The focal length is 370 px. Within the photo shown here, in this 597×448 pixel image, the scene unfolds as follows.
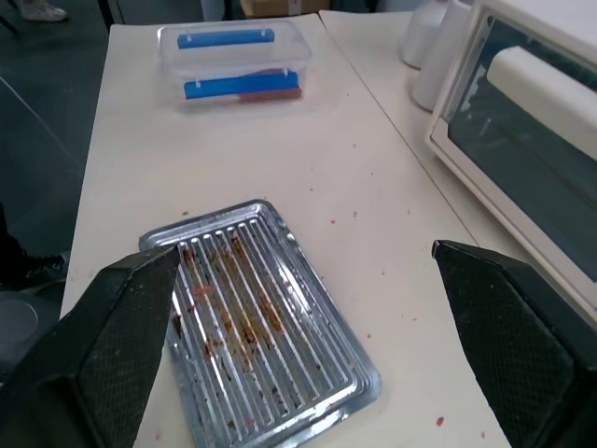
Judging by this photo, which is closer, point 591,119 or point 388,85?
point 591,119

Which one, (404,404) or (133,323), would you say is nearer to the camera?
(133,323)

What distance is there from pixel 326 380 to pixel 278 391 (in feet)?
0.119

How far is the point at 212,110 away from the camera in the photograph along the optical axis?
19.22 inches

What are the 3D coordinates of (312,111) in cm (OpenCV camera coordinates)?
(2.8, -15.2, 50.8)

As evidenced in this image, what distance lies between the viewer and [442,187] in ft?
1.399

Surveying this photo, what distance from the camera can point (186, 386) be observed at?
0.850 ft

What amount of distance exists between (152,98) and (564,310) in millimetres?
526

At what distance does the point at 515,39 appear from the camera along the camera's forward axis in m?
0.329

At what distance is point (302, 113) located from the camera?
0.503 meters

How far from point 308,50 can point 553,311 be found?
53.9 cm

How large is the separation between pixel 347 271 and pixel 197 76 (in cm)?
29.5

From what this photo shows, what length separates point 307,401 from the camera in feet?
0.866

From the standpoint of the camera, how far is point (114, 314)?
65 millimetres

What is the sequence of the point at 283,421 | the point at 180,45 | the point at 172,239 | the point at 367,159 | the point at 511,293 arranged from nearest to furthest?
the point at 511,293
the point at 283,421
the point at 172,239
the point at 367,159
the point at 180,45

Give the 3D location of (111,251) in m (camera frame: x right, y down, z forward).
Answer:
(-0.164, 0.027, 0.335)

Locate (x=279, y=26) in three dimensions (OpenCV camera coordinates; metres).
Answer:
(-0.019, -0.310, 0.584)

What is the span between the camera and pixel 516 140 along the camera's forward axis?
0.361m

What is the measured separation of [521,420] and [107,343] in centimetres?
7.5

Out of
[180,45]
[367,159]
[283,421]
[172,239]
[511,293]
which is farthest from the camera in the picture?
[180,45]

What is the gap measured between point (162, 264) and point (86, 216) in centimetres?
32.0

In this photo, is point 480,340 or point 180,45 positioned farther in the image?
point 180,45

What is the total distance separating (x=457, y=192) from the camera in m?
0.421
